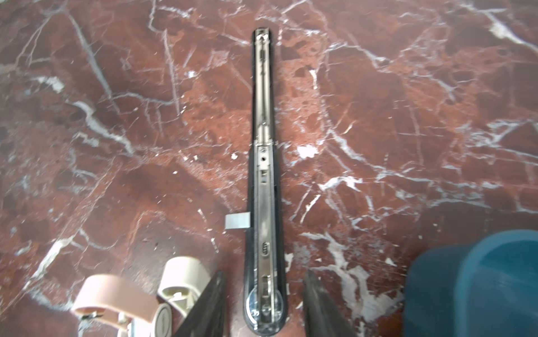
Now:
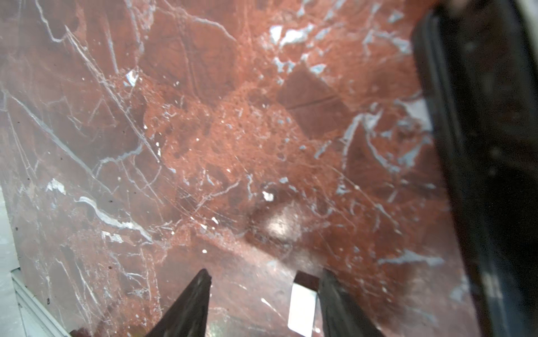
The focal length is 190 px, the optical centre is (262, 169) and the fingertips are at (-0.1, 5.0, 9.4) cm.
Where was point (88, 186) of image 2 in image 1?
[97, 100]
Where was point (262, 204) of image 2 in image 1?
[228, 159]
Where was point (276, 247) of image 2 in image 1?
[225, 181]
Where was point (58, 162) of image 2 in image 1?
[76, 72]
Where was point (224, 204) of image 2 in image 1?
[207, 151]
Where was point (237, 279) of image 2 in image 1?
[188, 195]
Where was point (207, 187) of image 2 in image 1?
[202, 140]
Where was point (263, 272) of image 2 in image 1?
[209, 193]
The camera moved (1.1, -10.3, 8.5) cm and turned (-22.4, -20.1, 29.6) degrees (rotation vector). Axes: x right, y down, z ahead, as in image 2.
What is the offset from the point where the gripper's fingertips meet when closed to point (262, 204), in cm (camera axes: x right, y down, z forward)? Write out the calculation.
In image 1: (228, 159)
Lens distortion: small
Without the rotation = (228, 159) rotated by (22.4, 20.1, -29.6) degrees = (272, 85)
Disparity in y = 85 - 204 = -119 px
Pixels from centre = 85 - 169 = -84 px
Depth = (focal length × move down - pixels from centre × move ahead) / disparity = (190 × (-10.3) - (-84) × 8.5) / (-119) = (-1957 - (-714)) / (-119) = -1243 / (-119) = 10.4 cm
Right of the camera = (x - centre x) × depth / focal length = (262 - 262) × 10.4 / 190 = 0.0 cm
Down from the camera = (y - centre y) × depth / focal length = (204 - 169) × 10.4 / 190 = 1.9 cm
Offset = (right, down, depth) - fingertips = (0.0, 1.9, 10.4) - (-0.1, 5.0, 9.4) = (0.1, -3.1, 1.0) cm
If I closed now, would that point be between the fingertips? no
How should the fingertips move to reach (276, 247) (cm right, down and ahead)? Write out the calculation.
In image 1: (225, 181)
Lens distortion: small
Without the rotation = (225, 181) rotated by (22.4, 20.1, -29.6) degrees = (281, 107)
Disparity in y = 107 - 247 = -140 px
Pixels from centre = 107 - 169 = -62 px
Depth = (focal length × move down - pixels from centre × move ahead) / disparity = (190 × (-10.3) - (-62) × 8.5) / (-140) = (-1957 - (-527)) / (-140) = -1430 / (-140) = 10.2 cm
Right of the camera ≈ 0.8 cm
Down from the camera ≈ 3.9 cm
Offset = (right, down, depth) - fingertips = (0.8, 3.9, 10.2) - (-0.1, 5.0, 9.4) = (0.9, -1.1, 0.8) cm
If I closed now, would that point be between the fingertips? maybe
